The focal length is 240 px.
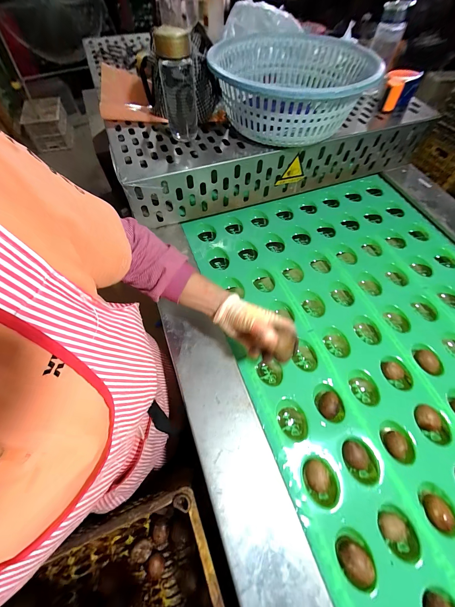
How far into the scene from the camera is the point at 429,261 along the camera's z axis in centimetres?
62.6

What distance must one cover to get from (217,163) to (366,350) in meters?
0.529

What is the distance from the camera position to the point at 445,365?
0.500 m

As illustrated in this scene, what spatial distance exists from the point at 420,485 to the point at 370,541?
12.7cm

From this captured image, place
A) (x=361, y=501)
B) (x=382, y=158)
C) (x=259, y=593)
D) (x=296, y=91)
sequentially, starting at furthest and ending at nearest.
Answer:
(x=382, y=158), (x=296, y=91), (x=361, y=501), (x=259, y=593)

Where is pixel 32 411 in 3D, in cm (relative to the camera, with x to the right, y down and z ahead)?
(-14.5, 8.0, 17.8)

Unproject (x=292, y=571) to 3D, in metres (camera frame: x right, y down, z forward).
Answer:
(0.092, 0.375, 0.336)

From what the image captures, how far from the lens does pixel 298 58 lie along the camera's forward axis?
641 millimetres

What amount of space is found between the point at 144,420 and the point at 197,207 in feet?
1.695

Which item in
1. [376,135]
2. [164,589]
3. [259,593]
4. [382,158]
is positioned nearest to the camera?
[259,593]

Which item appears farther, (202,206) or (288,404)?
(202,206)

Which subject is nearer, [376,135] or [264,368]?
[264,368]

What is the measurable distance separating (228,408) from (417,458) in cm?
34.5

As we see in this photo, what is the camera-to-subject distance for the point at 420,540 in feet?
1.190

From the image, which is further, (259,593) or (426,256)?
(426,256)

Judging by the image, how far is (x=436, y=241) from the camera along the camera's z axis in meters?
0.650

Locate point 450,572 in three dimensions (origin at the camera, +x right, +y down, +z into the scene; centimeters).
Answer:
(32.6, 39.3, 35.1)

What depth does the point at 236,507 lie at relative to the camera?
14.53 inches

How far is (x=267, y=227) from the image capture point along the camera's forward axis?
68.7 cm

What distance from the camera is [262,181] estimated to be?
643 mm

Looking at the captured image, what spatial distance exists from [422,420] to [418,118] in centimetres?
76.8

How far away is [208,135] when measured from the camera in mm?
606

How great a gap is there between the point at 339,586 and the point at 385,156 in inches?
39.73
